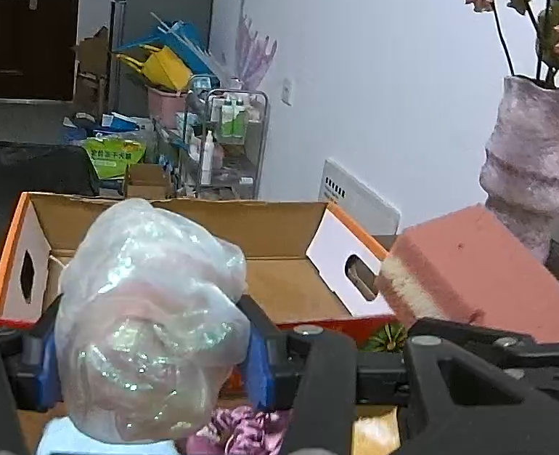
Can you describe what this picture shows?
A robot gripper holds a shiny, translucent, iridescent crumpled item in front of an open cardboard box, with a pinkish-red block and a vase on the right and a cluttered wire shelf against a white wall behind.
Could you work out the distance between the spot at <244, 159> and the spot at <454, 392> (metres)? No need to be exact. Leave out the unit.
2.08
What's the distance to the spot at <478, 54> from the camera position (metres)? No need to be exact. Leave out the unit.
1.01
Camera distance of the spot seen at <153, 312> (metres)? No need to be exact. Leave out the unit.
0.11
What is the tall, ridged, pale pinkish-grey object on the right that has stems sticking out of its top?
It is a vase holding flowers.
